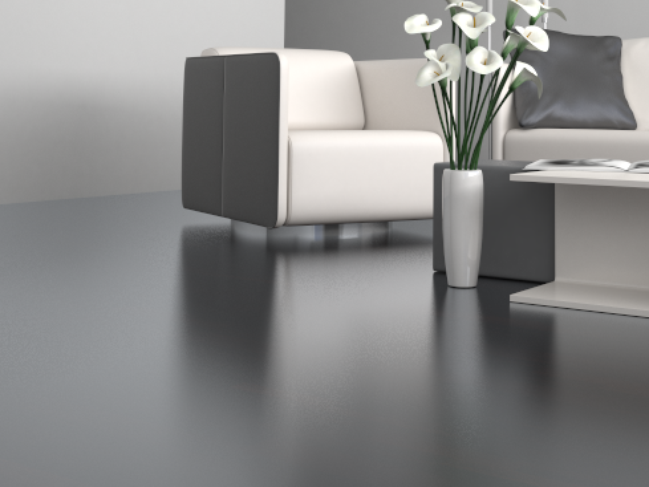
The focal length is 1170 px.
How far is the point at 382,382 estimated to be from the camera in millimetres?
2162

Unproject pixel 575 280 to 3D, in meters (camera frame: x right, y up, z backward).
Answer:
(0.67, -0.10, -3.19)

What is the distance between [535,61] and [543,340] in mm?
2670

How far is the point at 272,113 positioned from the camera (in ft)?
13.3

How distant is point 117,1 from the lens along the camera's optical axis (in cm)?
586

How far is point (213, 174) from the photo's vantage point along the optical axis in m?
4.52

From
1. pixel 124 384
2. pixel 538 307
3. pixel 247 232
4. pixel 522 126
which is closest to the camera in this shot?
pixel 124 384

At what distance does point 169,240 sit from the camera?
4153mm

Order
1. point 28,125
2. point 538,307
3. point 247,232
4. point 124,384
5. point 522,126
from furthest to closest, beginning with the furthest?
point 28,125 > point 522,126 > point 247,232 > point 538,307 > point 124,384

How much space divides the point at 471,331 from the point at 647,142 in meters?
2.27

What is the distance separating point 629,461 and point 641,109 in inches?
141

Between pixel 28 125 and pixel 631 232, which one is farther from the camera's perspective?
pixel 28 125

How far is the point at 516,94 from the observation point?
4983mm

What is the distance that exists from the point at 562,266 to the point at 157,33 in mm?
3470

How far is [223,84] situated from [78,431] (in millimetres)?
2717

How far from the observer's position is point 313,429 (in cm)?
187

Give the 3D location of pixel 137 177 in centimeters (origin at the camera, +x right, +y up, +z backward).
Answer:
(-97, 34, -611)

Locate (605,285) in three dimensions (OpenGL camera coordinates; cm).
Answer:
(74, -11, -314)

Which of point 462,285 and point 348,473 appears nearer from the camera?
point 348,473

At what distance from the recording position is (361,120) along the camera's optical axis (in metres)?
4.85

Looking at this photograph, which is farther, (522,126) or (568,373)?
(522,126)

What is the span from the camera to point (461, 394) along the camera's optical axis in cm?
208

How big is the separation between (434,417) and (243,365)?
476mm
